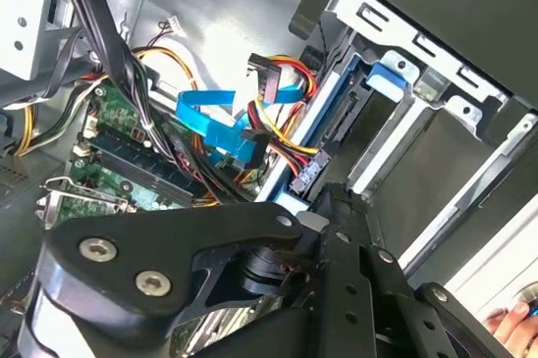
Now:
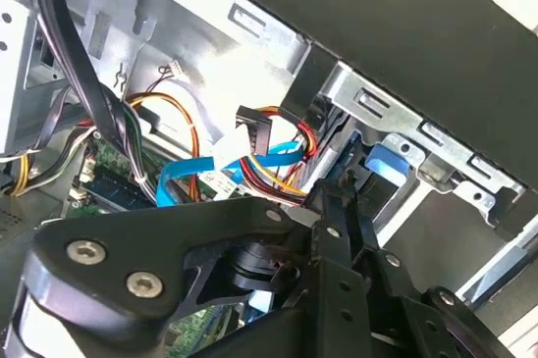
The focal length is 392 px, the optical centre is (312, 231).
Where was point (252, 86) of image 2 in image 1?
[249, 41]
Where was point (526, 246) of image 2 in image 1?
[510, 154]
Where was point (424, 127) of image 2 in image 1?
[419, 40]
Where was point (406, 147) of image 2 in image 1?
[403, 64]
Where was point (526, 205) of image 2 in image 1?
[510, 113]
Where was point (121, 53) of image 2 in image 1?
[125, 2]
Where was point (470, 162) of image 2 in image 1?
[460, 72]
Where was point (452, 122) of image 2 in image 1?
[443, 31]
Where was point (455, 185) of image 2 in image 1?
[446, 101]
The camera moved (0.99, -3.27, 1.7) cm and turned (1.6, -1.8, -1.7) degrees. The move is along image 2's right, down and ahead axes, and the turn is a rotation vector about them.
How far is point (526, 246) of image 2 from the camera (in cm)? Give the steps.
In image 1: (510, 154)
Lens distortion: small
Without the rotation = (510, 154) rotated by (-1.6, 1.8, 1.7) degrees = (527, 170)
Disparity in y = 170 − 246 = -76 px
Pixels from centre = 170 − 231 = -61 px
Depth = (focal length × move down − pixels from centre × move ahead) / disparity = (392 × (-3.27) − (-61) × 1.7) / (-76) = (-1281.84 − (-103.7)) / (-76) = -1178.14 / (-76) = 15.5 cm
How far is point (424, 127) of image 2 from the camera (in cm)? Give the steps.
In image 1: (419, 40)
Lens distortion: small
Without the rotation = (419, 40) rotated by (-1.6, 1.8, 1.7) degrees = (436, 55)
Disparity in y = 55 − 127 = -72 px
Pixels from centre = 55 − 231 = -176 px
Depth = (focal length × move down − pixels from centre × move ahead) / disparity = (392 × (-3.27) − (-176) × 1.7) / (-72) = (-1281.84 − (-299.2)) / (-72) = -982.64 / (-72) = 13.6 cm
